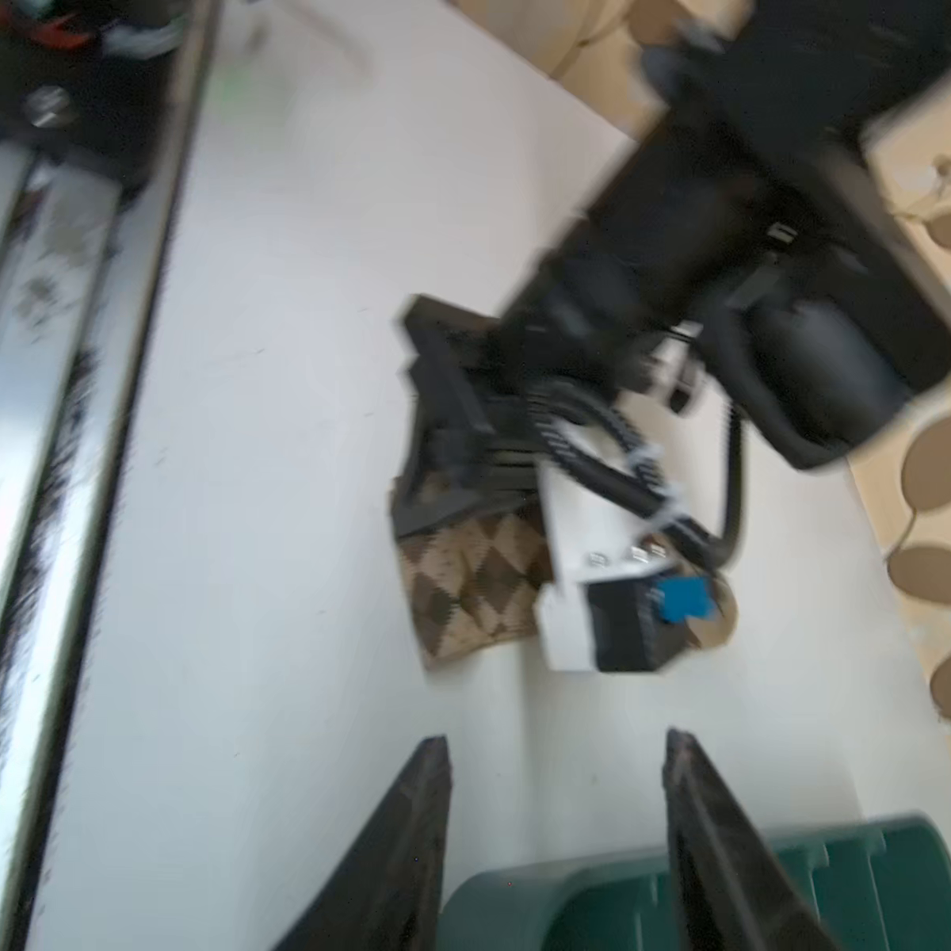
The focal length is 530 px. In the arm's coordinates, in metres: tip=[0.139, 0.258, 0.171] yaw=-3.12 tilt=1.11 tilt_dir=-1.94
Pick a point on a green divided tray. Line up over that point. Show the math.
Green divided tray: at (503, 909)
Where the gripper would land: (288, 776)
Offset right in the image: about 0.065 m
Offset up in the image: about -0.038 m
Image right, in the arm's axes = (cos(yaw), sin(yaw)) = (cos(-3.12), sin(-3.12)) = (-1.000, -0.022)
Image up, in the arm's axes = (-sin(yaw), cos(yaw)) = (0.022, -1.000)
Move = offset right * image right + offset up * image up = 0.065 * (-1.000, -0.022) + (-0.038) * (0.022, -1.000) = (-0.066, 0.037) m
Target = tip + move = (0.139, 0.258) + (-0.066, 0.037) = (0.073, 0.295) m
Length of the move = sqrt((-0.066)^2 + 0.037^2) = 0.076 m
Lined up before the move (within 0.02 m)? 0.076 >= 0.02, so no
